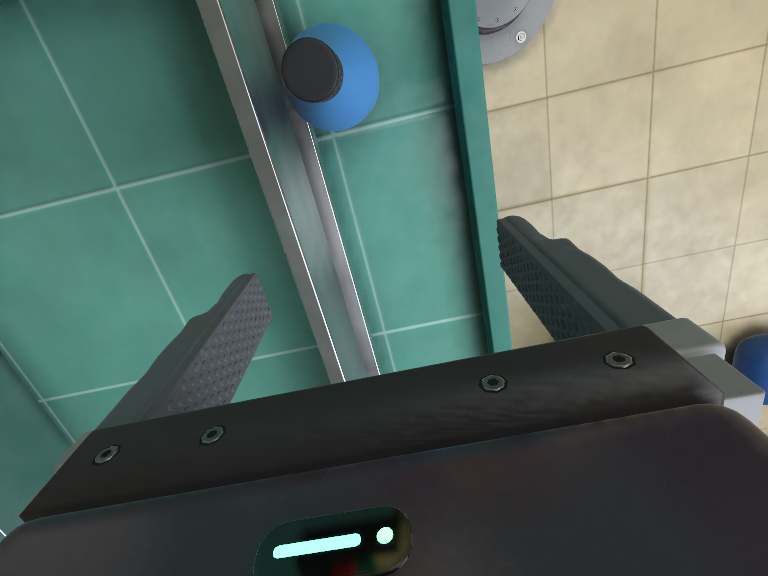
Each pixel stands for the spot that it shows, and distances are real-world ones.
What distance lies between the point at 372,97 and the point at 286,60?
0.301 feet

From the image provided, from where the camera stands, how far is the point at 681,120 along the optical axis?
3.878 feet

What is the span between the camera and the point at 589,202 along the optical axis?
4.211 feet

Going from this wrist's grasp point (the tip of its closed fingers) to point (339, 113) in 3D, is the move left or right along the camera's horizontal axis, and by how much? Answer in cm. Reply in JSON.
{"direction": "left", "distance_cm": 2.6}

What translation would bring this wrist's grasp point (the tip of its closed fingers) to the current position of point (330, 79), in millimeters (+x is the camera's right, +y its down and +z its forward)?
(-24, -92, 7)

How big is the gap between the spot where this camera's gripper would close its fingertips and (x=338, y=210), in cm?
23.2

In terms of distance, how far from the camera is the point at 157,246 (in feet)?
1.367

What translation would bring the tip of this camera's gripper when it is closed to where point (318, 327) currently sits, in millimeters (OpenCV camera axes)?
(-51, 41, 141)

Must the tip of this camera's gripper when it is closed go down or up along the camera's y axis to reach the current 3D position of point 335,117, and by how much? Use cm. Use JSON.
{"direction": "up", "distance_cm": 10.3}

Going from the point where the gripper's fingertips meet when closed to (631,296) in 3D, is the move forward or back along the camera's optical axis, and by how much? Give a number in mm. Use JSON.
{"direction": "back", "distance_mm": 86}

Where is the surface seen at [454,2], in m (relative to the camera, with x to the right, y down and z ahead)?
(0.053, -0.215, 0.300)

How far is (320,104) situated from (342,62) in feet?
0.086

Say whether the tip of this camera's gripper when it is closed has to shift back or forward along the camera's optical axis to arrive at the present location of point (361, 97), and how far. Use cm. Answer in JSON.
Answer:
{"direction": "forward", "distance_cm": 7.2}

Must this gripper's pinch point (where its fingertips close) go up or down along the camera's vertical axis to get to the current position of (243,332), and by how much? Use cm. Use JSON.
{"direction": "down", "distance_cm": 2.6}

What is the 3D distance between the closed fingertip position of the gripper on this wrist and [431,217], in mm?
235

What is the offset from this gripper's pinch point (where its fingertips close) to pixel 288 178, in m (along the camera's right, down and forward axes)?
(-0.070, -0.074, 0.116)

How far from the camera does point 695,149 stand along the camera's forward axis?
1.217 metres

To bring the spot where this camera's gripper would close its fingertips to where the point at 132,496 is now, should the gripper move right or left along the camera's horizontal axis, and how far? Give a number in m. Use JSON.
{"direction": "left", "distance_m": 0.037}

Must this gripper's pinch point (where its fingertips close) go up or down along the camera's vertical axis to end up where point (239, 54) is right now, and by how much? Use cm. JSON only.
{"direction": "up", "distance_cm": 13.7}

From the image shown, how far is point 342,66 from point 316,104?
0.088ft
